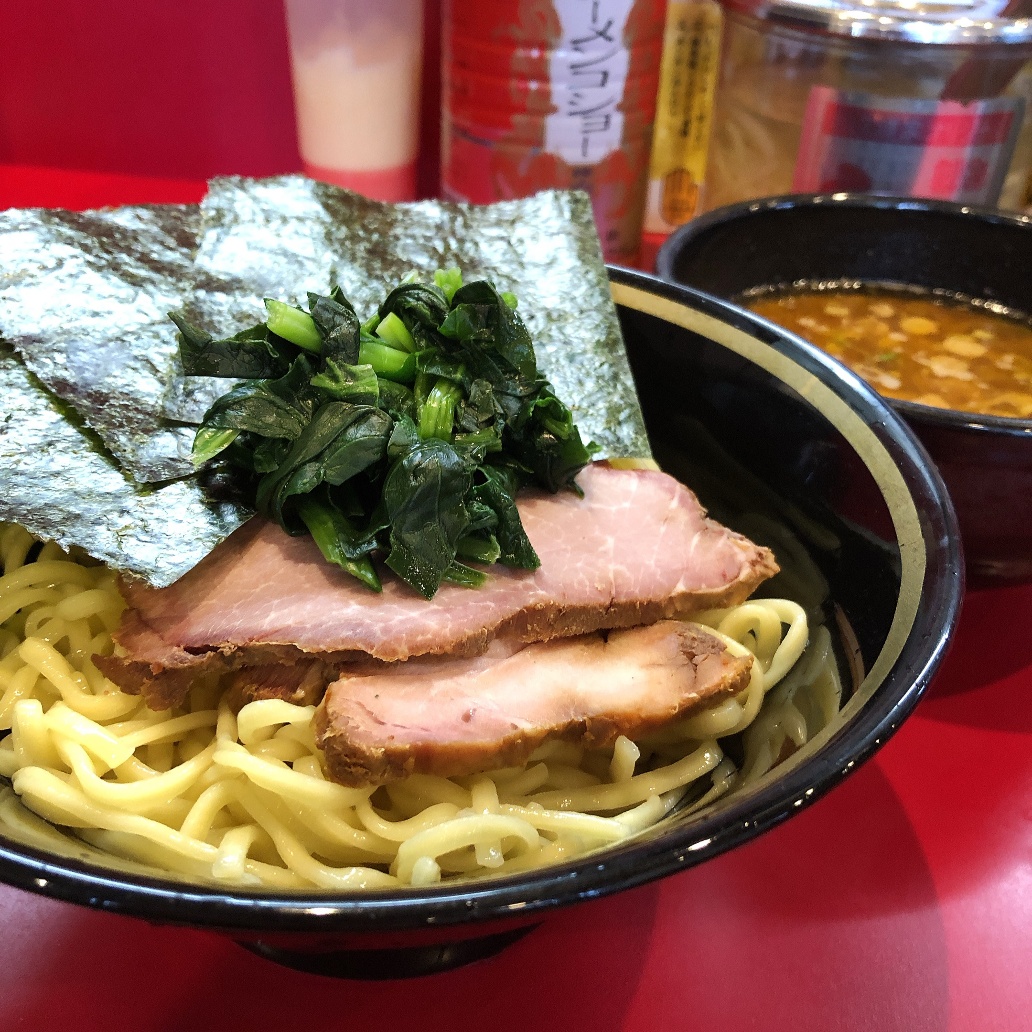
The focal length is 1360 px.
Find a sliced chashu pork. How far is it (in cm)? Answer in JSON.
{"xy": [343, 618], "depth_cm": 23.7}
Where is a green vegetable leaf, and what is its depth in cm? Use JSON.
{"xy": [425, 514], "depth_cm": 23.8}
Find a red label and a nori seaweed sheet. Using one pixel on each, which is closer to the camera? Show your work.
Red label: pixel (906, 145), depth ≈ 41.5 cm
Nori seaweed sheet: pixel (424, 241), depth ≈ 32.1 cm
Depths: 32.1 < 41.5
Closer to the camera: nori seaweed sheet
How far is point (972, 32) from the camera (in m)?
0.371
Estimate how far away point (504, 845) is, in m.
0.231
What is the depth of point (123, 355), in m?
0.269
